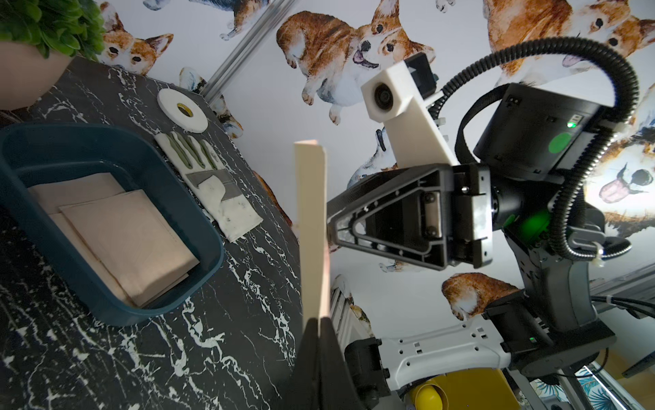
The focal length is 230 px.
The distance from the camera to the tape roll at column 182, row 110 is 58.4 centimeters.
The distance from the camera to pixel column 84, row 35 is 25.4 centimeters.
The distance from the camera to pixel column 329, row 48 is 63.9 centimeters.
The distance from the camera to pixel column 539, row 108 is 16.5 centimeters.
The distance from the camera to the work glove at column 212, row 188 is 50.3 centimeters.
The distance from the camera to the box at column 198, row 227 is 36.9 centimeters.
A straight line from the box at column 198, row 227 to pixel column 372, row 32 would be 61.4 centimeters long.
